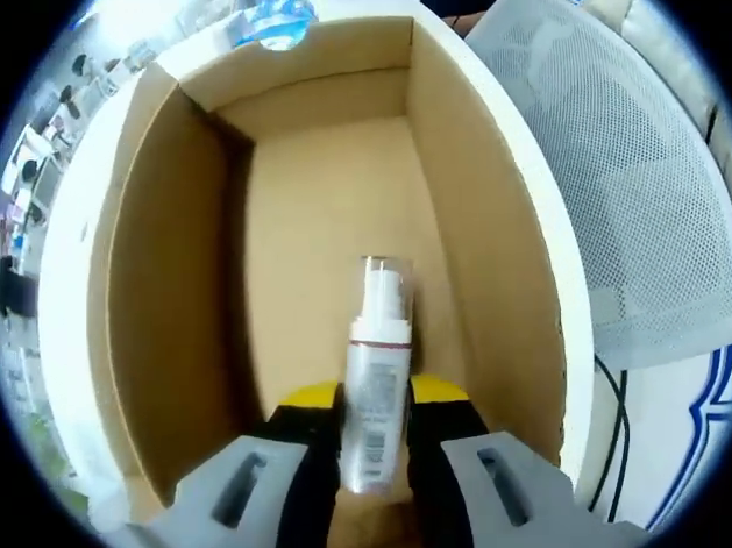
Relative to the camera, is the surface at (x=227, y=121) nearer than the surface at (x=360, y=123)? Return a boolean. Answer: true
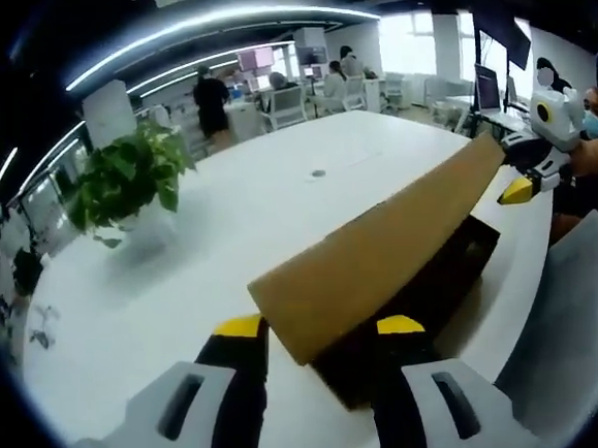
Relative to the camera, is the surface at (x=252, y=96) nearer than the surface at (x=174, y=230)? Return a boolean. Answer: false
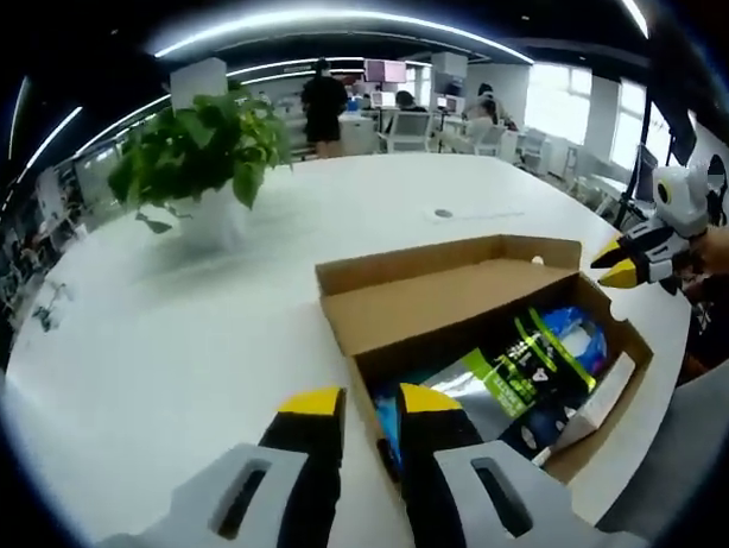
Relative to the camera, is the surface at (x=394, y=386) nearer than the surface at (x=172, y=312)? Return a boolean. Answer: true
